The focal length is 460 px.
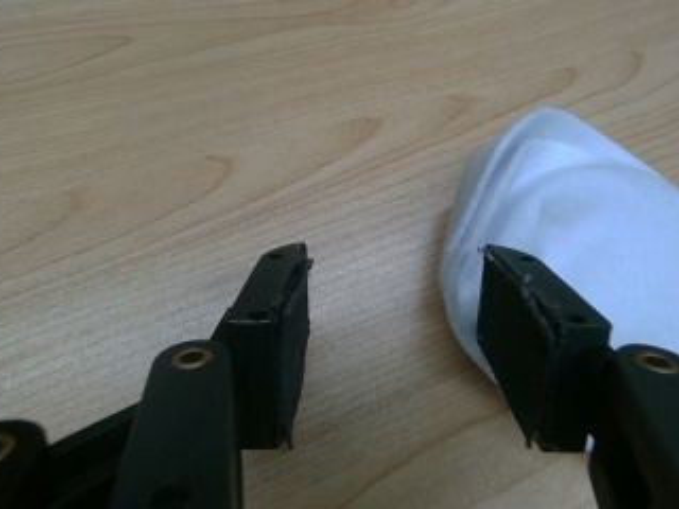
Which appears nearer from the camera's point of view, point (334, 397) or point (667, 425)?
point (667, 425)

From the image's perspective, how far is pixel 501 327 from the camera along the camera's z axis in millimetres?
86

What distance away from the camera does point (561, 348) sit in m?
0.07

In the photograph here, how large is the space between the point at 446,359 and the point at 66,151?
0.12 m

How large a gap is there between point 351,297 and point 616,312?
63 mm

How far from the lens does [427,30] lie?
17.7 centimetres

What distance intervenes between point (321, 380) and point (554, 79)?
0.464 ft

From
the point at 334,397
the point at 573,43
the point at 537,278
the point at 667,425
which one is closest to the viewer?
the point at 667,425

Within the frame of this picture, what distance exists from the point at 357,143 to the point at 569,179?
6.5 cm

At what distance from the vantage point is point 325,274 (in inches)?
4.98

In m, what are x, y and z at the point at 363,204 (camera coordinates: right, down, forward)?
(0.007, -0.015, 0.138)

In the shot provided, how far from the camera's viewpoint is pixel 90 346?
113mm

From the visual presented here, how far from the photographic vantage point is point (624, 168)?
0.12m

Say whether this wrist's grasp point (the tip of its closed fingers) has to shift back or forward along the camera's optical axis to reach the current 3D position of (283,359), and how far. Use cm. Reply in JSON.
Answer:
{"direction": "back", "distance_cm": 3.6}

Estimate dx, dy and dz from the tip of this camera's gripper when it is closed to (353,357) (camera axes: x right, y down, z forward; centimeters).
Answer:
(-0.9, 1.8, 0.3)

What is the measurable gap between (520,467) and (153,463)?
0.293 feet

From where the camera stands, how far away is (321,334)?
0.390 feet

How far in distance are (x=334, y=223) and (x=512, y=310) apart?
6.4cm

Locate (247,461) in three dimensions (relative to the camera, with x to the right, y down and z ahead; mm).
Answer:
(-21, 47, 104)

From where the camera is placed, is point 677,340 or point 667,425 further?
point 677,340

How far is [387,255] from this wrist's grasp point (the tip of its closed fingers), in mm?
19

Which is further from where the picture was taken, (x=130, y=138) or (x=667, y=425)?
(x=130, y=138)

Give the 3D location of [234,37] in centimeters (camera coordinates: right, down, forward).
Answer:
(-3.8, -7.8, 16.6)

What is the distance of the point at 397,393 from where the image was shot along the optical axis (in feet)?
0.37

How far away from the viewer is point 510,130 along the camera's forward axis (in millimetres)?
118

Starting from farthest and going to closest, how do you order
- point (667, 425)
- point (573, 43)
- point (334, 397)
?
1. point (573, 43)
2. point (334, 397)
3. point (667, 425)

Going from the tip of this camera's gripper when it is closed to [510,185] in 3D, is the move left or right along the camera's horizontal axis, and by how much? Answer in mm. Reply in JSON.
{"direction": "right", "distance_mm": 31}
